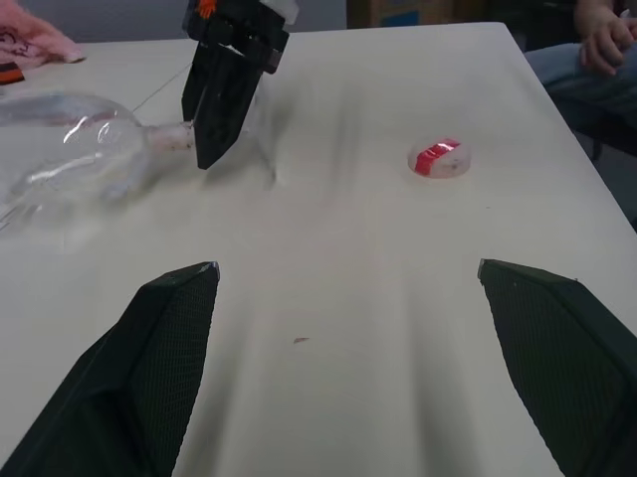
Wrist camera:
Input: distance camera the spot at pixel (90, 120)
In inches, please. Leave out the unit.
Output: 9.9
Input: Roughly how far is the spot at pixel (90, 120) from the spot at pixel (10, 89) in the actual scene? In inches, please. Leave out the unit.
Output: 13.1
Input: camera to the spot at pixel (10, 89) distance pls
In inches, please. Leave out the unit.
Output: 18.5
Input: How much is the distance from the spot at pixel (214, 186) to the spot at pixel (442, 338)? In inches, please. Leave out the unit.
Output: 6.9
